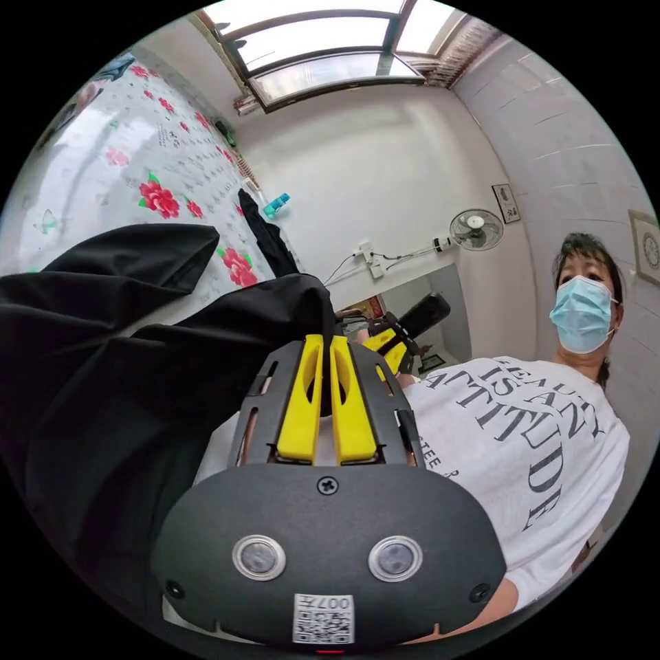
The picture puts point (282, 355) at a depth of 3.9 in.
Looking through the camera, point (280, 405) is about 2.9 in away.
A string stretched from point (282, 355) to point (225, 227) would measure 35.1 in.
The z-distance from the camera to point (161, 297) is 10.4 in.
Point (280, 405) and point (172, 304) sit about 16.5 in from each other.
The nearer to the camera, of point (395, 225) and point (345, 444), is point (345, 444).
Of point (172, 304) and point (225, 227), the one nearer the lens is point (172, 304).
